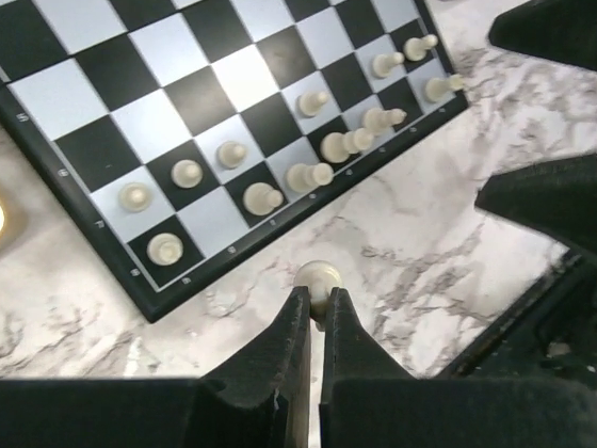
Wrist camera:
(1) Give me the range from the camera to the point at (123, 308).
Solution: Looks like 0.280 m.
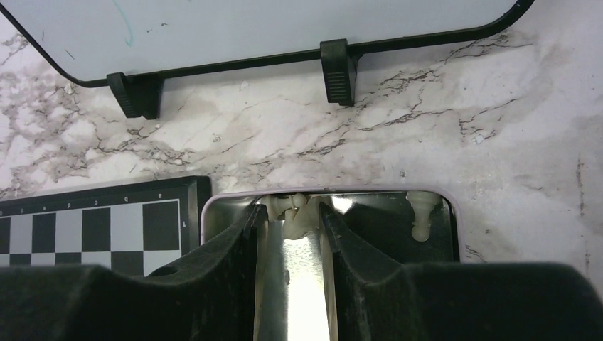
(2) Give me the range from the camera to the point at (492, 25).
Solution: Looks like 0.128 m.
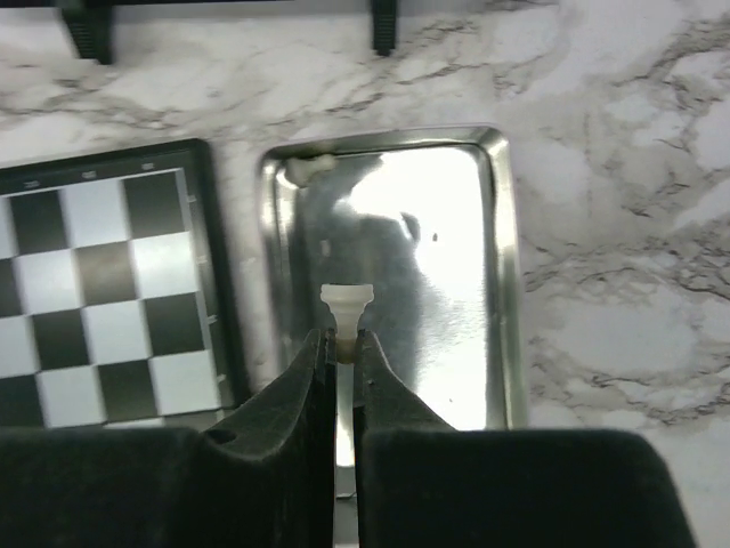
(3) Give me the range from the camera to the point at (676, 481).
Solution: Looks like 0.273 m.
